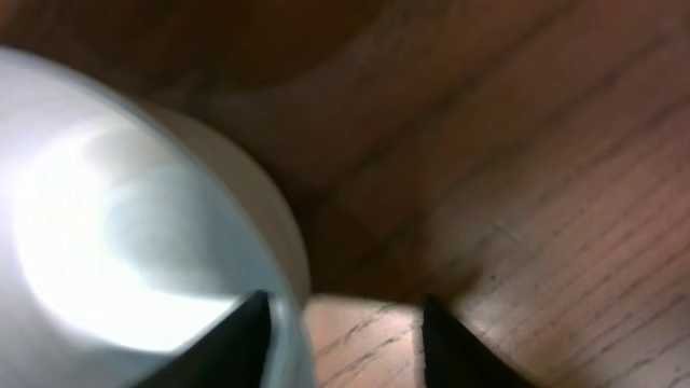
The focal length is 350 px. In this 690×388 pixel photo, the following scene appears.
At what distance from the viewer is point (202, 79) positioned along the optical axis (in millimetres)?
97

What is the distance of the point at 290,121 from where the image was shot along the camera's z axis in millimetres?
96

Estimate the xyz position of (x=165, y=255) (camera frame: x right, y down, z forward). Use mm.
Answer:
(-54, 19, 107)

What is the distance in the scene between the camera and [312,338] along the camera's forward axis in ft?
0.365

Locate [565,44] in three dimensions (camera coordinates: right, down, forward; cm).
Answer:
(5.3, -3.5, 8.3)

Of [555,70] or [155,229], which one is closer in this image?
[555,70]

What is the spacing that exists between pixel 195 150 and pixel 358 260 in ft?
0.181

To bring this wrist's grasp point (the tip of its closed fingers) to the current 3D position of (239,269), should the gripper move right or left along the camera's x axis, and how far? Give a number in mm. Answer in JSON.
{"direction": "left", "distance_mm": 30}

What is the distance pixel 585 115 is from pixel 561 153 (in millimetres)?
10

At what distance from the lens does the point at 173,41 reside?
0.312ft

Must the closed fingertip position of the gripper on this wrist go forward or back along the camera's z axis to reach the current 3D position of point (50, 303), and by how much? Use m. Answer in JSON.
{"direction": "forward", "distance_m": 0.021}

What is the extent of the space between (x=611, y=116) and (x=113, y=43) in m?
0.133

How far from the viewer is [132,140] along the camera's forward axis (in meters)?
0.098

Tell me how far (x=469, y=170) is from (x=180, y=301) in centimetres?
9.5

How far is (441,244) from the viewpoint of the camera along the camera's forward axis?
98 millimetres

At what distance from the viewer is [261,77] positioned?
9.4cm

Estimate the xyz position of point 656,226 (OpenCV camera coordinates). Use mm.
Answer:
(81, 9, 89)

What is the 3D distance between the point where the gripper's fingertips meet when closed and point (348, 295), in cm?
1.2

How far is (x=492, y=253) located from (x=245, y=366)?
70 mm

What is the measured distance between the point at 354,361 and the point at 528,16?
10.8cm

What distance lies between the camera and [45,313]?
0.380 feet

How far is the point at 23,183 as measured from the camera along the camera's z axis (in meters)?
0.105

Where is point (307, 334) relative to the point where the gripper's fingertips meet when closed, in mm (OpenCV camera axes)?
(-11, 10, 16)
